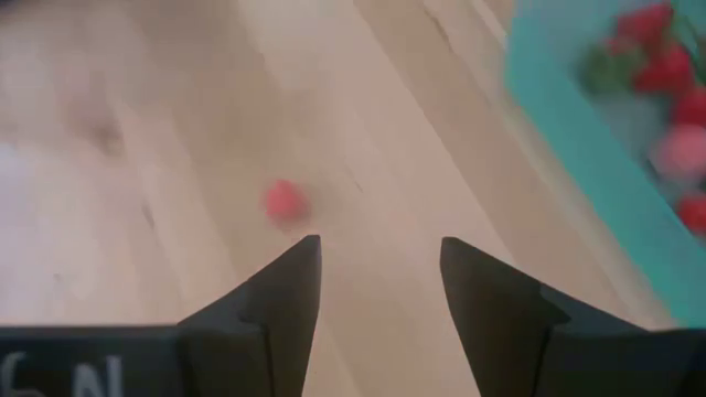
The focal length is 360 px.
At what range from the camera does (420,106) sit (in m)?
0.285

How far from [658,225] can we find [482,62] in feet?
0.546

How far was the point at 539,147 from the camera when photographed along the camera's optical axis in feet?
0.880

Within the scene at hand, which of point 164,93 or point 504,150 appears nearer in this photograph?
point 504,150

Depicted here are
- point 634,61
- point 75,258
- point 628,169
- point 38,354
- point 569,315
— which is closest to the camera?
point 38,354

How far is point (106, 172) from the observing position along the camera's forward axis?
30.4cm

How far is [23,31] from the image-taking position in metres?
0.343

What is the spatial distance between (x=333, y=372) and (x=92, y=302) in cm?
20.1

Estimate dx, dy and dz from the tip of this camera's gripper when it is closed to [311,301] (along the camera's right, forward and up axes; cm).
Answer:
(-2.1, -2.1, -0.6)

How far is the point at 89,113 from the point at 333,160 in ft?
0.748

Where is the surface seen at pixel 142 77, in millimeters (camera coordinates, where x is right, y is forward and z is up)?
(-190, 319, 110)

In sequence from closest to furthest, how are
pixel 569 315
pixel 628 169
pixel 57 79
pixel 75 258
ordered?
pixel 569 315, pixel 628 169, pixel 75 258, pixel 57 79

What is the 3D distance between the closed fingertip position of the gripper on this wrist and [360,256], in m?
0.160

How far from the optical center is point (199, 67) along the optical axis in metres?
0.314

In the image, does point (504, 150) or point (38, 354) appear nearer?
point (38, 354)

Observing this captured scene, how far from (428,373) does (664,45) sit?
28.3cm

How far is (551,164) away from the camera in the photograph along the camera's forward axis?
26.5cm

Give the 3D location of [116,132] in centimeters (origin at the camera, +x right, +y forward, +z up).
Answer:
(-20.8, 31.1, 5.9)

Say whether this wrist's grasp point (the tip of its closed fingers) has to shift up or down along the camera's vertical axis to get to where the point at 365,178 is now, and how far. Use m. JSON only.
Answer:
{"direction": "up", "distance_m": 0.036}

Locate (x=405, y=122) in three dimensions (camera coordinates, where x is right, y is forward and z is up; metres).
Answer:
(0.040, 0.284, 0.061)

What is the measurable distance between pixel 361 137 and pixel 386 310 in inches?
5.26

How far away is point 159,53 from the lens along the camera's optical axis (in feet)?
1.056

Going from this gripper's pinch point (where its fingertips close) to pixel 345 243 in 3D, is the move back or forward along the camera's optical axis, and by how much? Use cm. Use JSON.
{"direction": "forward", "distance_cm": 16.1}

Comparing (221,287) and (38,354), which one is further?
(221,287)

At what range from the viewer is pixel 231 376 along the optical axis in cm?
4.5

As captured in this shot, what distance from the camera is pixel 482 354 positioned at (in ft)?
0.265

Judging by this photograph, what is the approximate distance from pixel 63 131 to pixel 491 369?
0.389m
